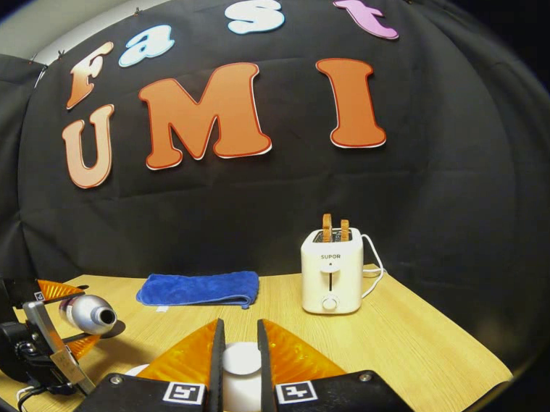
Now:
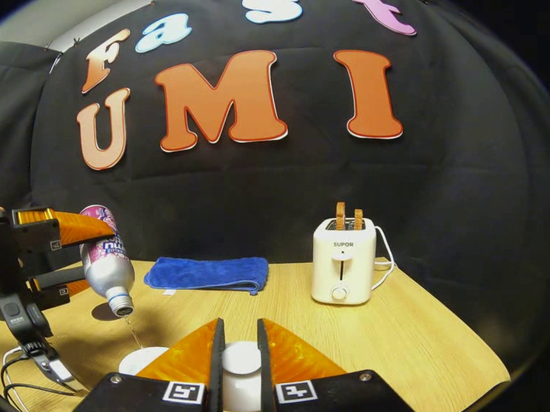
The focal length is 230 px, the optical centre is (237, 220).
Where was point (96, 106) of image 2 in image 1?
[81, 122]
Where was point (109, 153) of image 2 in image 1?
[95, 171]
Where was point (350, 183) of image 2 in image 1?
[335, 193]
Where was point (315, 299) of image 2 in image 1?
[306, 310]
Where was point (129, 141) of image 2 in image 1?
[115, 159]
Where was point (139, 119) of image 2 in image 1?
[124, 136]
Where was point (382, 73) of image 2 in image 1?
[364, 80]
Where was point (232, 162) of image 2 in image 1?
[218, 178]
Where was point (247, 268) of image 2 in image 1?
[238, 282]
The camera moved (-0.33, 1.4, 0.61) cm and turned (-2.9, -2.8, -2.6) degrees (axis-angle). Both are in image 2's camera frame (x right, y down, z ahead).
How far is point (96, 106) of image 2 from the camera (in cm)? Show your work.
Same point in image 1: (81, 122)
Lens distortion: too large to triangulate
Depth by eye ≈ 66.1 cm
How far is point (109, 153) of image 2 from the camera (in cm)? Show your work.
Same point in image 1: (95, 171)
Lens distortion: too large to triangulate
Depth by eye ≈ 69.3 cm
